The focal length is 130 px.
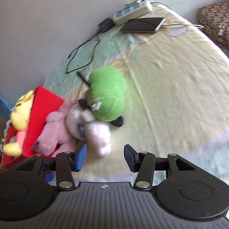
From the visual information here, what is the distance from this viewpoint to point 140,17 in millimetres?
383

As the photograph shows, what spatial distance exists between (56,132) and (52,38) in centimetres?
55.3

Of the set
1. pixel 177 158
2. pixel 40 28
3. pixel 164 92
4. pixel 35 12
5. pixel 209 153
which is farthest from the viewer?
pixel 40 28

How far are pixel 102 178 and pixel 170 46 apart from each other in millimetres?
318

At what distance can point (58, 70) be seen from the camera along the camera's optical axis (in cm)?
64.0

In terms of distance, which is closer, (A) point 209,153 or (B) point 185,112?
(A) point 209,153

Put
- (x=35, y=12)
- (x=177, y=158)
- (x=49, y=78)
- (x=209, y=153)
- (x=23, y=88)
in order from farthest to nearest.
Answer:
(x=23, y=88) → (x=49, y=78) → (x=35, y=12) → (x=209, y=153) → (x=177, y=158)

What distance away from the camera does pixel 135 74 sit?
288mm

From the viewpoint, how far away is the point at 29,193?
42mm

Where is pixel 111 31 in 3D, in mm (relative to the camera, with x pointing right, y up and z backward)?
(-8, 338, -462)

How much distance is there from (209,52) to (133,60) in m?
0.187

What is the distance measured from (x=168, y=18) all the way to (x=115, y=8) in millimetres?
287

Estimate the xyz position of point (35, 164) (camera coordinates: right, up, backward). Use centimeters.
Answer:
(-5.0, -3.2, -6.8)

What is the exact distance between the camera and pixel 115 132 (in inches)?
10.09

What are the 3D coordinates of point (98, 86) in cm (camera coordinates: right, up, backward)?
(-2.8, 4.8, -22.3)

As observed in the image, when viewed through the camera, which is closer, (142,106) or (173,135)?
(173,135)

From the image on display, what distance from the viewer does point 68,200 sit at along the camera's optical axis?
44 mm

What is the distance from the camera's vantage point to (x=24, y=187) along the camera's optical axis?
4.4cm

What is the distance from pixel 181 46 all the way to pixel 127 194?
0.982 ft

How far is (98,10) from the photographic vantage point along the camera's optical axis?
0.452 m

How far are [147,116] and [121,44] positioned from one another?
0.890 feet

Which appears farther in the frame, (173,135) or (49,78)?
(49,78)

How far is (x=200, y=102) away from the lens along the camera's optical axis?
6.94 inches
